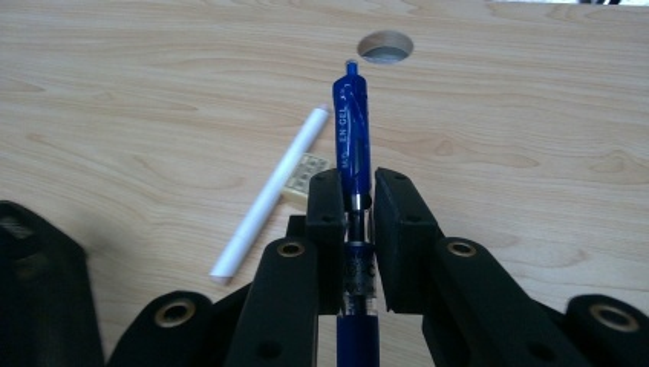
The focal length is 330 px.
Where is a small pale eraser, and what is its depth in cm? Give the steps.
Location: (311, 164)
Endpoints: (290, 200), (320, 156)
Size in pixels = sqrt((320 - 290)**2 + (200 - 156)**2) = 53 px
Real size ~ 3.6 cm
Depth = focal length * real size / size in pixels = 330 * 3.6 / 53 = 22.4 cm
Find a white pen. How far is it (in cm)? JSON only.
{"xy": [233, 256], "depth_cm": 19.2}
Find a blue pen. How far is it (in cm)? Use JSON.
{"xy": [357, 318], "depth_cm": 8.6}
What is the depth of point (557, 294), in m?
0.169
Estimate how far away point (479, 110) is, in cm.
24.4
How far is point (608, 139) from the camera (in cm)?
21.6
